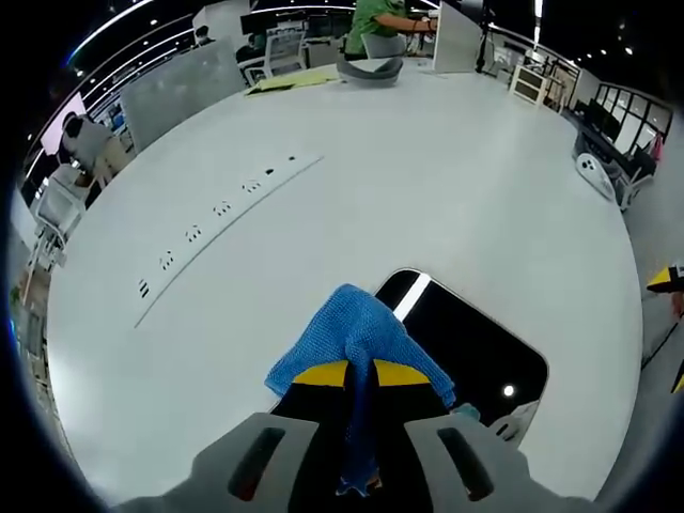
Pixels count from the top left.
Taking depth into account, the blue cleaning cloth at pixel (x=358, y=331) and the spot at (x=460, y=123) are 41.9 cm apart.
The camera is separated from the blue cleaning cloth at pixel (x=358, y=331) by 11.4 cm.
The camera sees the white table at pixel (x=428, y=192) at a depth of 22.2 cm.
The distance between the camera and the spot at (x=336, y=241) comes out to 19.1 cm.
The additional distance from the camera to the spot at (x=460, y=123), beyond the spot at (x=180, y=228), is 12.7 cm.
